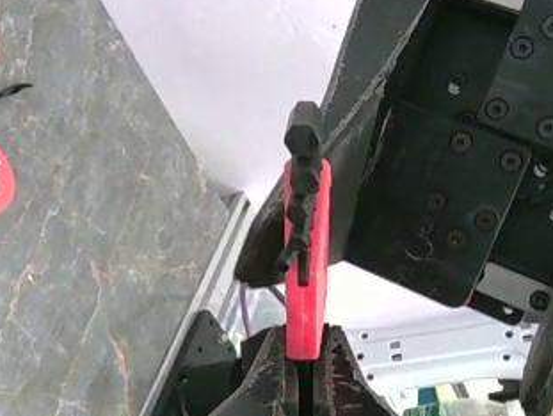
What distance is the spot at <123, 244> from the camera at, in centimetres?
64cm

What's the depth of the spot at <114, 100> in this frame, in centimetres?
70cm

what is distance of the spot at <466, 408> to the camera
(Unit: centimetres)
95cm

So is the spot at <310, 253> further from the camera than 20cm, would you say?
no

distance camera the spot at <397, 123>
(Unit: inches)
8in

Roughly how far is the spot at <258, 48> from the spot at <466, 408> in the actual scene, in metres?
0.57m

